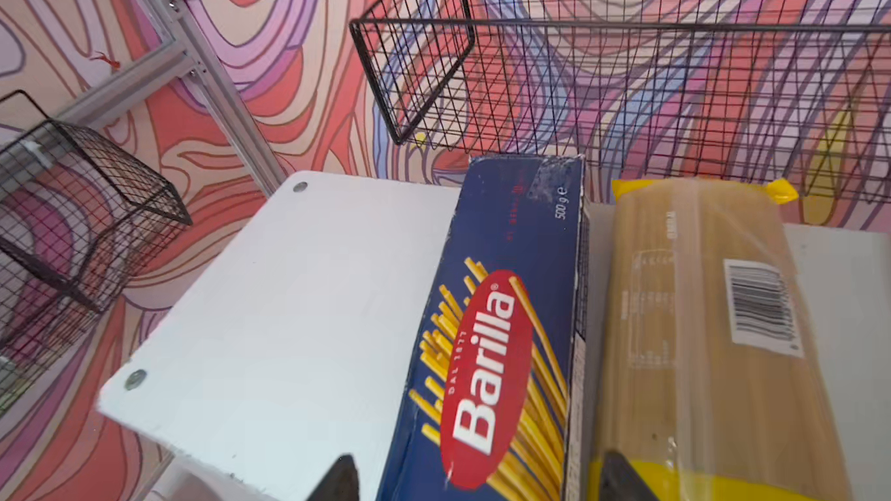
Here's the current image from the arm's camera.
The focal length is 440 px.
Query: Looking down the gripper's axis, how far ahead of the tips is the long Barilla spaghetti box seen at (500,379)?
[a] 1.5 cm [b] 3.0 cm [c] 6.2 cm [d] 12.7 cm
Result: [c]
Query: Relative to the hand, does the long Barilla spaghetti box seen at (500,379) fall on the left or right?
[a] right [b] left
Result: [a]
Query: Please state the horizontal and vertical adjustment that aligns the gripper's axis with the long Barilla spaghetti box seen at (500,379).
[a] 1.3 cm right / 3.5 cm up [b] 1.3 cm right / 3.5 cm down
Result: [b]
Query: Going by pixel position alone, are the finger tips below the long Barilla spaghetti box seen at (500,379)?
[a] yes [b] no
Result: [a]
